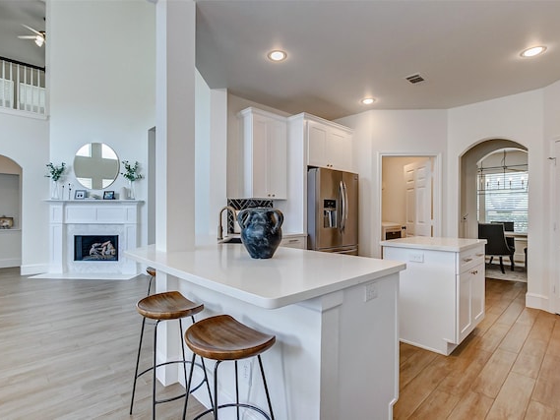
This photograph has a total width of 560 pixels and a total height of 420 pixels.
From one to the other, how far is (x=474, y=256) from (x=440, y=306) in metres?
0.61

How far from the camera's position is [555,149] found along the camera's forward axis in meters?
3.61

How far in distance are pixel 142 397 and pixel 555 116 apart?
5029 millimetres

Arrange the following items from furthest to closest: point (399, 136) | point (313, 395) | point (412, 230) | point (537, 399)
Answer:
point (412, 230) > point (399, 136) > point (537, 399) > point (313, 395)

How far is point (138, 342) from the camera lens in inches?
106

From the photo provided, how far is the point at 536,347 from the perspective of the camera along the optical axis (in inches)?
105

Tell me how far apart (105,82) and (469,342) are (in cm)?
691

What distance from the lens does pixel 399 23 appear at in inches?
94.5

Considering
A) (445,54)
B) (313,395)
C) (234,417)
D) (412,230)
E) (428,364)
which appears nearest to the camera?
(313,395)

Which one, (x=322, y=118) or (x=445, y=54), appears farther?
(x=322, y=118)

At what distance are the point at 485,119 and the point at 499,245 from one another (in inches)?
105

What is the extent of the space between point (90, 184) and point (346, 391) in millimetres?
5943

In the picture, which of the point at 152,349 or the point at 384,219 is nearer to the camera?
the point at 152,349

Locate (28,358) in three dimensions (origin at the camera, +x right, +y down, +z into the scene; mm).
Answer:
(-2038, 1201, 2360)

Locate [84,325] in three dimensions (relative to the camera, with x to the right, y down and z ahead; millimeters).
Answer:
(-2041, 1199, 3058)

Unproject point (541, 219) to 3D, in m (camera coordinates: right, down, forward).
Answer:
(3.23, 0.12, 3.79)

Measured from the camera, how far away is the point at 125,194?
5644mm

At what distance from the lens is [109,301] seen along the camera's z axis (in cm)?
386

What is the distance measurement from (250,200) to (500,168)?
663cm

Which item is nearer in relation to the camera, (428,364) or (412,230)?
(428,364)

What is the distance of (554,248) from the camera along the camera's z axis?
365 centimetres

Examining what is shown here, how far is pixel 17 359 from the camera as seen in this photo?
2343 mm

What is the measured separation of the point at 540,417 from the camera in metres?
1.76
